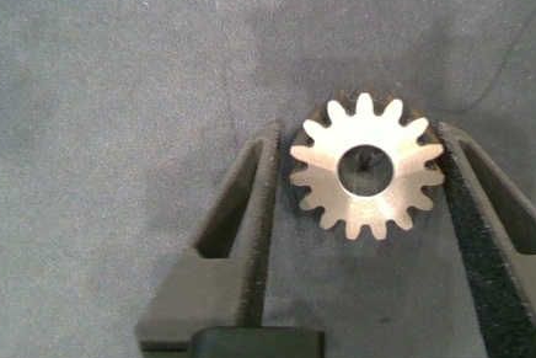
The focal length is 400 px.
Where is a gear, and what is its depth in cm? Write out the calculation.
Pixel: (365, 140)
Edges: (366, 94), (366, 224)
Span in pixels = 224 - 94 = 130 px
Physical span ≈ 3.7 cm
Distance = focal length * physical span / span in pixels = 400 * 3.7 / 130 = 11.4 cm
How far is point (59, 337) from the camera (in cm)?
16.8
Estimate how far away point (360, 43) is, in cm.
12.1
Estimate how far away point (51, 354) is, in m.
0.17
